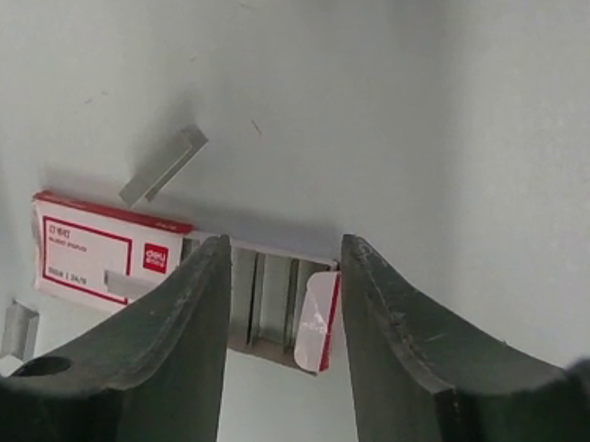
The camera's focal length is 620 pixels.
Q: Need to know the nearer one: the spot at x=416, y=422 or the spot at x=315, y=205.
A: Between the spot at x=416, y=422 and the spot at x=315, y=205, the lens is nearest to the spot at x=416, y=422.
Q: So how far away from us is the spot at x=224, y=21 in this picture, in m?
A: Seen from the camera, the spot at x=224, y=21 lies at a depth of 0.210 meters.
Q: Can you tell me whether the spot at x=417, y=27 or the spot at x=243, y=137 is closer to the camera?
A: Of the spot at x=417, y=27 and the spot at x=243, y=137, the lower depth value goes to the spot at x=417, y=27.
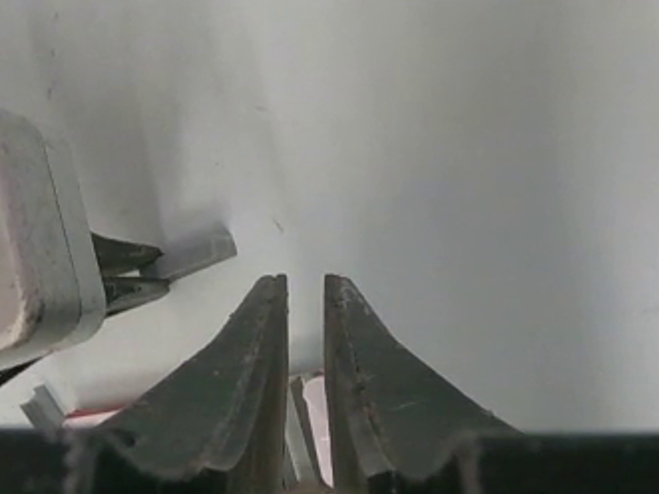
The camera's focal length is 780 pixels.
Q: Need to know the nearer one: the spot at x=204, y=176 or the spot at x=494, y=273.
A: Between the spot at x=204, y=176 and the spot at x=494, y=273, the lens is nearest to the spot at x=494, y=273.
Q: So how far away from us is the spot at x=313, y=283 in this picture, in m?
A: Seen from the camera, the spot at x=313, y=283 lies at a depth of 0.272 meters.
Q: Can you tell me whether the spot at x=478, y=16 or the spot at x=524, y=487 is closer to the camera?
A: Of the spot at x=478, y=16 and the spot at x=524, y=487, the lower depth value goes to the spot at x=524, y=487.
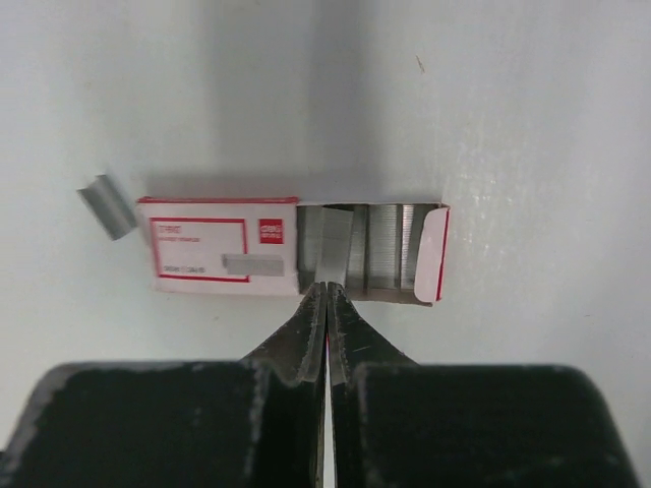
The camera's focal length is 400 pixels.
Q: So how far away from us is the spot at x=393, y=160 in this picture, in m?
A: Seen from the camera, the spot at x=393, y=160 lies at a depth of 0.156 meters.
